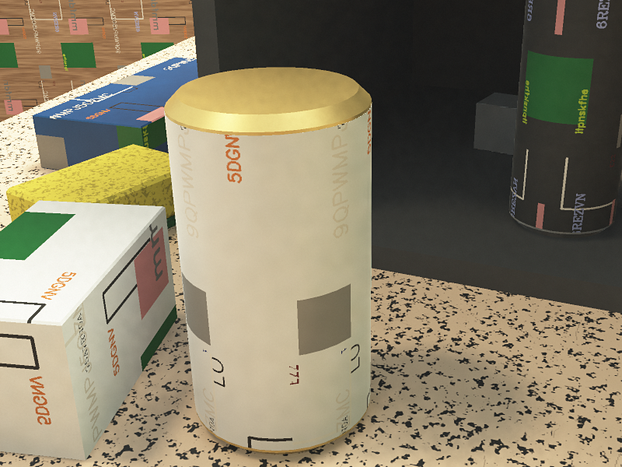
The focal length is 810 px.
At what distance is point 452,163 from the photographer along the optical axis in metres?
0.509

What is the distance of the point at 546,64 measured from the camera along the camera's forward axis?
1.226ft

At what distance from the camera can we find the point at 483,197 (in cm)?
45.7

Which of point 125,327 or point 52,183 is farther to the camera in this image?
point 52,183

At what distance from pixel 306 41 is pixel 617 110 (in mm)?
190

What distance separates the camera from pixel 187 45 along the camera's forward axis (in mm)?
920

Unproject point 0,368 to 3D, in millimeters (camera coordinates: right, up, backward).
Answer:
(-104, -45, -271)

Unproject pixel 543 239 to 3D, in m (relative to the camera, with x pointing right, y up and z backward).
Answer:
(0.116, -0.003, -0.405)

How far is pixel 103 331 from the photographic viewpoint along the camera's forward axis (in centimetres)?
29.0

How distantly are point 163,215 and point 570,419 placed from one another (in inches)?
7.11

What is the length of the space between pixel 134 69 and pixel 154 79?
20.9 centimetres

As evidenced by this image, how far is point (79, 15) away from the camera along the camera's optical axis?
3123 mm

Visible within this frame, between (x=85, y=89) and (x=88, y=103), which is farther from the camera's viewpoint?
(x=85, y=89)

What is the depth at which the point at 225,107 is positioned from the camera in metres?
0.240

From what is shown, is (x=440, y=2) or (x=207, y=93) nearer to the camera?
(x=207, y=93)

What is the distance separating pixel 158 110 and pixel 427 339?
0.280 m

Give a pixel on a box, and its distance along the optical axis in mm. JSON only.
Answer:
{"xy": [78, 319], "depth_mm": 270}

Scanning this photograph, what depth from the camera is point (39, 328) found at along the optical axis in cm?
26.1
